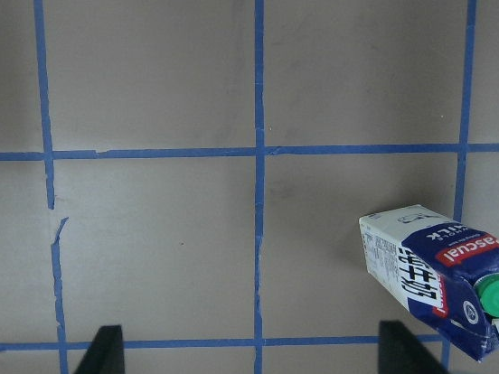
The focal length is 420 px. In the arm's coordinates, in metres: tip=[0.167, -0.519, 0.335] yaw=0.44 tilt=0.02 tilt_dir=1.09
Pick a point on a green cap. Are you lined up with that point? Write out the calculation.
Green cap: pixel (491, 285)
Going straight down, the gripper lands at: (225, 204)
Error right in the image ≈ 0.196 m
Error up in the image ≈ -0.040 m
Image right, in the arm's axes = (cos(yaw), sin(yaw)) = (cos(0.44), sin(0.44)) = (0.905, 0.426)
Image up, in the arm's axes = (-sin(yaw), cos(yaw)) = (-0.426, 0.905)
Move = error right * image right + error up * image up = 0.196 * (0.905, 0.426) + (-0.040) * (-0.426, 0.905) = (0.194, 0.047) m
Goal = tip + move = (0.167, -0.519) + (0.194, 0.047) = (0.361, -0.472) m
Length of the move = sqrt(0.194^2 + 0.047^2) = 0.200 m
Lined up (within 0.02 m)? 0.200 >= 0.02, so no
